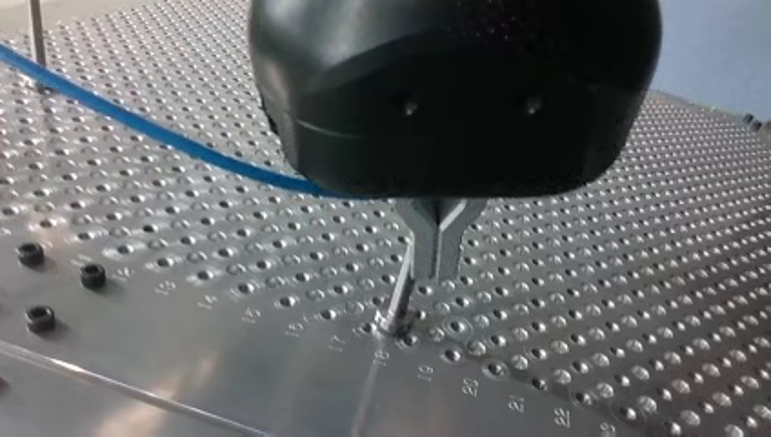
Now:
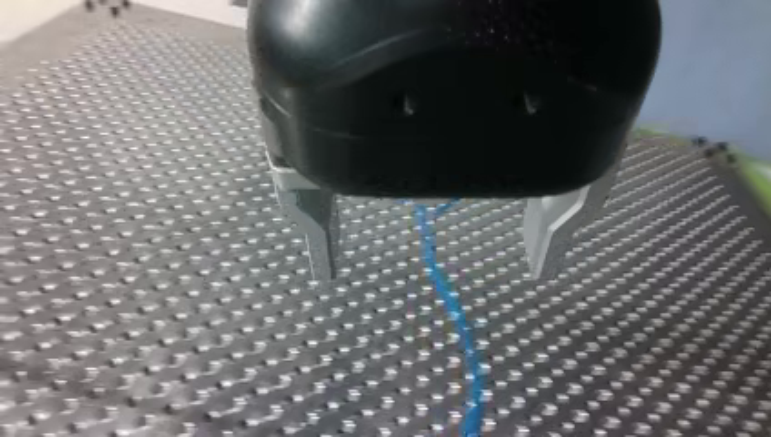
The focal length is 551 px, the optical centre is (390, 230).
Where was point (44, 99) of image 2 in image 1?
[176, 7]
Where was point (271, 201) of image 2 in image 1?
hidden
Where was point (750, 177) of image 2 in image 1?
out of view
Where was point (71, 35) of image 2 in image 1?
out of view
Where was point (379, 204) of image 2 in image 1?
hidden
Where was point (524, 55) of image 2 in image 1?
on the gripper
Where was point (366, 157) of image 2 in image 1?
on the gripper
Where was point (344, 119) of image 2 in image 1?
on the gripper
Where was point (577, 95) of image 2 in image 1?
on the gripper
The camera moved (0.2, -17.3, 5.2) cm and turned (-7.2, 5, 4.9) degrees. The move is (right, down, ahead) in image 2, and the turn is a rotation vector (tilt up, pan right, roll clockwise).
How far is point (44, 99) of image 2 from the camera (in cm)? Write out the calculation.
Same point in image 1: (176, 7)
Lens distortion: small
With the camera's turn undone = (176, 7) rotated by (7.2, -5, -4.9) degrees = (79, -66)
Parallax in y = -66 - 99 = -165 px
Pixels from centre = -66 - 230 = -296 px
Depth = (focal length * move down - pixels from centre * move ahead) / parallax = (551 * (-17.3) - (-296) * 5.2) / (-165) = (-9532.3 - (-1539.2)) / (-165) = -7993.1 / (-165) = 48.4 cm
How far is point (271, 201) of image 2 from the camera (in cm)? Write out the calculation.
Same point in image 1: hidden, so can't triangulate
Depth ~ 44.3 cm
